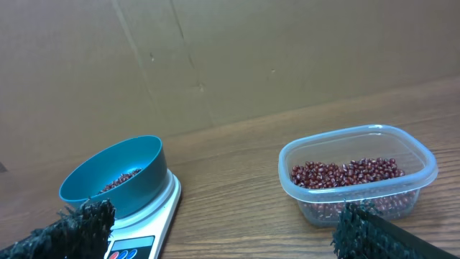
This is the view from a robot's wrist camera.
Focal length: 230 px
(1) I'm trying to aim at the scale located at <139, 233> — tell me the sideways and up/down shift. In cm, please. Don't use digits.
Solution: Left by thirteen centimetres; down by twenty-one centimetres
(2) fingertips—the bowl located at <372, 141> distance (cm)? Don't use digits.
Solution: Thirty centimetres
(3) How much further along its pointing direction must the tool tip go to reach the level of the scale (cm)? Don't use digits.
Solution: Seventeen centimetres
